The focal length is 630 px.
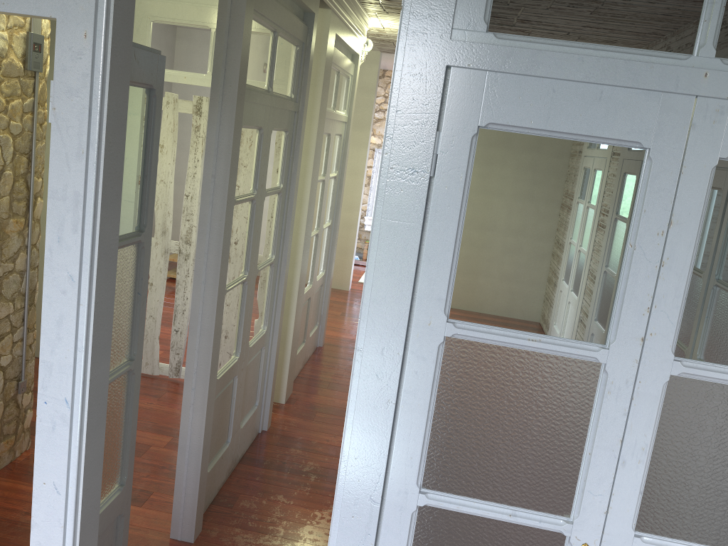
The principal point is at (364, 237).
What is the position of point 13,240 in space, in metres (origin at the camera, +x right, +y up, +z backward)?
(-1.77, -0.01, -3.18)

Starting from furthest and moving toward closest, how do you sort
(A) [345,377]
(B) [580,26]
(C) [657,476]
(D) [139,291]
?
(A) [345,377], (D) [139,291], (C) [657,476], (B) [580,26]

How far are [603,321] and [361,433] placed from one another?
619 mm

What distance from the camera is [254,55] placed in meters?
6.40

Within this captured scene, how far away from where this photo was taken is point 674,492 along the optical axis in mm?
1447

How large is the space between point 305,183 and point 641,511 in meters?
3.22

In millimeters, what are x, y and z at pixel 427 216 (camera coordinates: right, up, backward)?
(146, 49, -1441)

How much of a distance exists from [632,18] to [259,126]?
2.14 meters

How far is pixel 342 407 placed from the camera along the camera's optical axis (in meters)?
4.67

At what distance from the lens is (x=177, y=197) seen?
8.24 metres

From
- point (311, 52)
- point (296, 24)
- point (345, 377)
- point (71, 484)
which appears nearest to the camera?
point (71, 484)

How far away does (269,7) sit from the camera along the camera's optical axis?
117 inches

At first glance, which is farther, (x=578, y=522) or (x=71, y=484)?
(x=71, y=484)

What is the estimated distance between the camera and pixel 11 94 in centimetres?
302

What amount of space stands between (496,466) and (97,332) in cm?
106

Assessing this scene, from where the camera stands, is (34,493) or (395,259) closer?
(395,259)

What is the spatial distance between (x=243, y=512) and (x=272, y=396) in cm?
98

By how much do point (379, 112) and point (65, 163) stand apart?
8.46 m

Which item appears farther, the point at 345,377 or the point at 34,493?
the point at 345,377

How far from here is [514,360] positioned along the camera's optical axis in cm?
145

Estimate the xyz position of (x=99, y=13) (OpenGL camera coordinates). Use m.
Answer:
(-0.61, 0.52, -1.46)

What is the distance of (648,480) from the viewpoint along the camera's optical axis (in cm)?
145

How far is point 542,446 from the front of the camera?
4.84 ft
